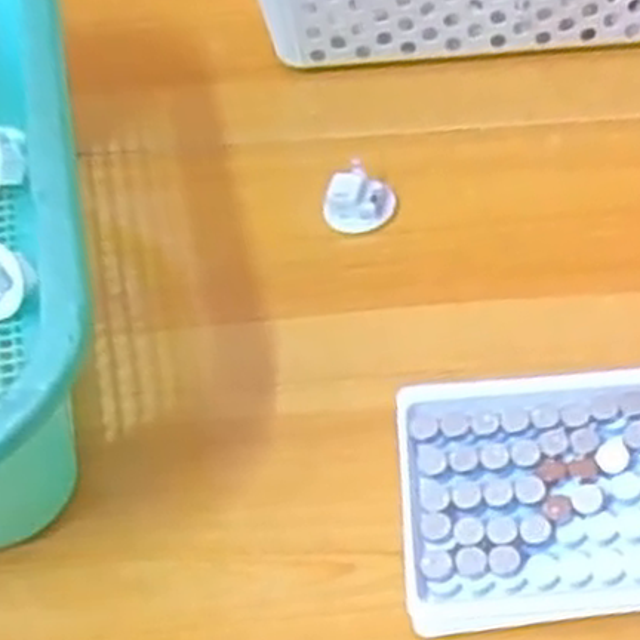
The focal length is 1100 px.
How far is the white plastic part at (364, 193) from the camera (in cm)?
49.8
